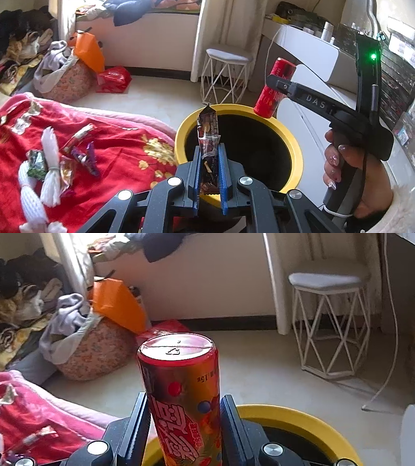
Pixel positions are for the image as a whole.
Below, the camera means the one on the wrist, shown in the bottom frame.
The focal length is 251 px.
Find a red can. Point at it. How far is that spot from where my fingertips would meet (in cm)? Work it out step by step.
Where the fingertips would meet: pixel (188, 408), depth ≈ 12.9 cm
Red can: pixel (183, 406), depth ≈ 10.2 cm
Forward = object depth - fingertip depth = 10.2 - 12.9 = -2.7 cm
Right of the fingertips ≈ -0.2 cm
Down from the fingertips ≈ -0.9 cm
Total distance = √(forward² + right² + down²) = √((-2.7)² + (-0.2)² + (-0.9)²) = 2.9 cm
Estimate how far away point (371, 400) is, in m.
0.759
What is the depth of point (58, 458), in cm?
32.6
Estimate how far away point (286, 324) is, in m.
1.107
